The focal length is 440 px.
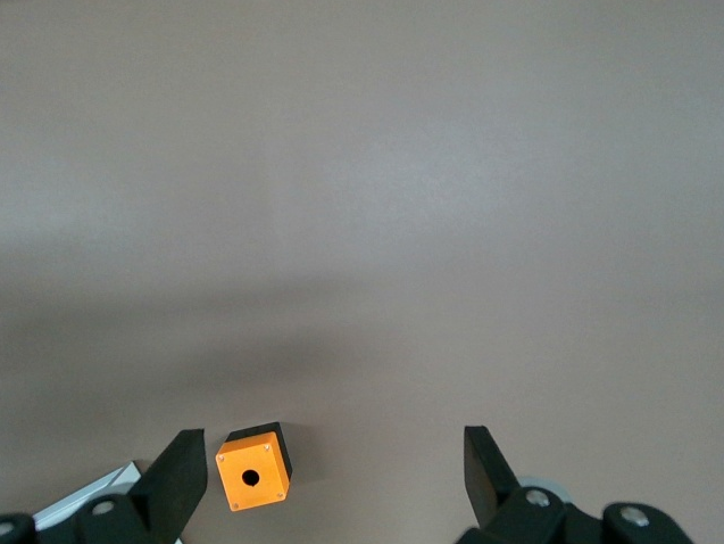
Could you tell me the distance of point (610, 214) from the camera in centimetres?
57.3

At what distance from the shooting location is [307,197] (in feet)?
1.874

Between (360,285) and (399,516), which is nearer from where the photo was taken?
(360,285)

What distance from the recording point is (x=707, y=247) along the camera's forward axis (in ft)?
1.895

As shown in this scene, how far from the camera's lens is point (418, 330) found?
0.591 meters

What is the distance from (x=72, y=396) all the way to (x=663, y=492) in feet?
2.755

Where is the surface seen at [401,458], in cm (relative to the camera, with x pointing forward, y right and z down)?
(61.2, 5.6, 26.0)

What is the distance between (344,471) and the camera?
61.5 centimetres

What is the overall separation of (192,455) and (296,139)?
480mm

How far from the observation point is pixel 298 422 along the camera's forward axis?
60.5cm

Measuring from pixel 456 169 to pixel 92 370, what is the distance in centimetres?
55.8

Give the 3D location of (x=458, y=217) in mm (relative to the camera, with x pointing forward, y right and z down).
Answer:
(574, 126, -71)

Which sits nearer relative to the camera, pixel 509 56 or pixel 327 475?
pixel 509 56

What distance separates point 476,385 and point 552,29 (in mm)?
470

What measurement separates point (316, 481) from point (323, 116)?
1.629 feet

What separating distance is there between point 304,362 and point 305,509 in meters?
0.217

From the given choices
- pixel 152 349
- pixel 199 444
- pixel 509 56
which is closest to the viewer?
pixel 199 444

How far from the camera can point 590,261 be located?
1.905 feet

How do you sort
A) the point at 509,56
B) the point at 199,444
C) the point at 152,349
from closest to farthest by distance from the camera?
the point at 199,444
the point at 509,56
the point at 152,349

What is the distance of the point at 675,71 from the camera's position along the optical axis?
1.813ft

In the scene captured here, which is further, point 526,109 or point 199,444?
point 526,109

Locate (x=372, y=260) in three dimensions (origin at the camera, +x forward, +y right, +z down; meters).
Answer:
(0.581, 0.013, -0.016)

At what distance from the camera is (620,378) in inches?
23.58
